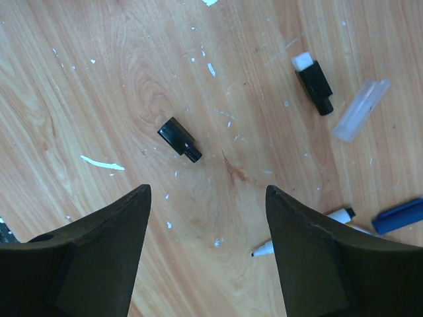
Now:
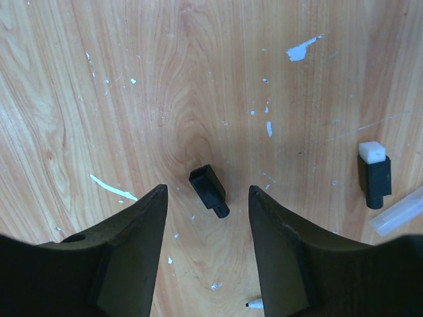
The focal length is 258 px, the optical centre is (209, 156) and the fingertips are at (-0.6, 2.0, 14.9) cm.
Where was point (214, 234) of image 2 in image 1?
[199, 185]
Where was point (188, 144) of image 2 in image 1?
[150, 104]
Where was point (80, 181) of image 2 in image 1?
[74, 164]
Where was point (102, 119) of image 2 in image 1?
[77, 101]
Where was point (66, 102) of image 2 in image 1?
[47, 95]
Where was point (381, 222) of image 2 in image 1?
[342, 129]
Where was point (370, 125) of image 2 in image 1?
[294, 40]
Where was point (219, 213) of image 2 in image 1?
[192, 157]
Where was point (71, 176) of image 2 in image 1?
[66, 161]
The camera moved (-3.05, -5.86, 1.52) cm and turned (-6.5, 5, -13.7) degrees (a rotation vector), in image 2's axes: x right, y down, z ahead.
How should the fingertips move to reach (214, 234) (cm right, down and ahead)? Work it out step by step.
Match in image 1: (199, 185)
Lens distortion: small
Without the rotation = (199, 185) rotated by (6.5, -5, 13.7) degrees = (173, 150)
Shift in y = 150 − 234 = -84 px
Pixels from centre = 150 − 156 = -6 px
Depth = (focal length × move down − pixels from centre × move ahead) ÷ shift = (258 × (-5.86) − (-6) × 1.52) ÷ (-84) = (-1511.88 − (-9.12)) ÷ (-84) = -1502.76 ÷ (-84) = 17.9 cm
Right of the camera = (x − centre x) × depth ÷ focal length = (214 − 209) × 17.9 ÷ 258 = 0.3 cm
Down from the camera = (y − centre y) × depth ÷ focal length = (234 − 156) × 17.9 ÷ 258 = 5.4 cm
From the fingertips = (right, down, depth) − fingertips = (0.3, 5.4, 17.9) − (-0.6, 2.0, 14.9) = (0.9, 3.4, 3.0) cm
Would the fingertips close on that exact spot? no
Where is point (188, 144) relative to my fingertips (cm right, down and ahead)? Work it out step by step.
Match in image 1: (150, 104)
Lens distortion: small
Without the rotation = (150, 104) rotated by (6.5, -5, 13.7) degrees = (142, 55)
Shift in y = 55 − 144 = -89 px
Pixels from centre = 55 − 156 = -101 px
Depth = (focal length × move down − pixels from centre × move ahead) ÷ shift = (258 × (-5.86) − (-101) × 1.52) ÷ (-89) = (-1511.88 − (-153.52)) ÷ (-89) = -1358.36 ÷ (-89) = 15.3 cm
Right of the camera = (x − centre x) × depth ÷ focal length = (188 − 209) × 15.3 ÷ 258 = -1.2 cm
Down from the camera = (y − centre y) × depth ÷ focal length = (144 − 156) × 15.3 ÷ 258 = -0.7 cm
From the fingertips = (right, down, depth) − fingertips = (-1.2, -0.7, 15.3) − (-0.6, 2.0, 14.9) = (-0.6, -2.7, 0.4) cm
Would the fingertips close on that exact spot? no
